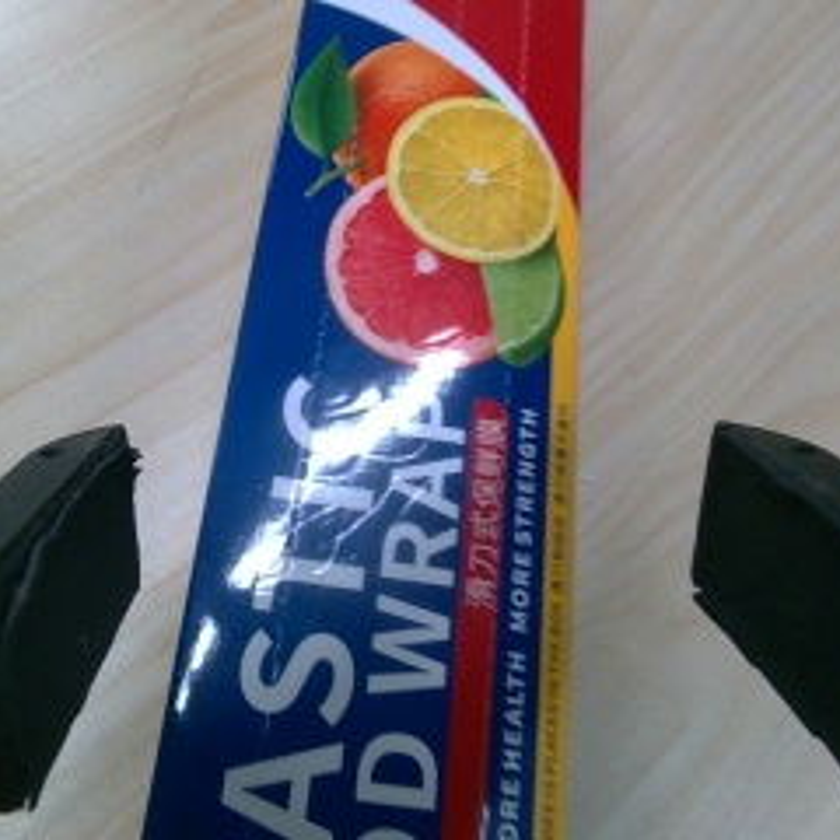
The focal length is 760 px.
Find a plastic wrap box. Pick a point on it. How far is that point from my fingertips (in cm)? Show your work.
Where the fingertips would meet: pixel (408, 470), depth ≈ 11.4 cm
Plastic wrap box: pixel (390, 509), depth ≈ 10.1 cm
Ahead = object depth − fingertip depth = 10.1 − 11.4 = -1.3 cm
Right of the fingertips ≈ -0.3 cm
Down from the fingertips ≈ 0.4 cm
Distance = √(ahead² + right² + down²) = √((-1.3)² + (-0.3)² + 0.4²) = 1.4 cm
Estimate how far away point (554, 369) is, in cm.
11.2
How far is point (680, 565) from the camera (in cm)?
16.2
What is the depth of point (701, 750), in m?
0.150
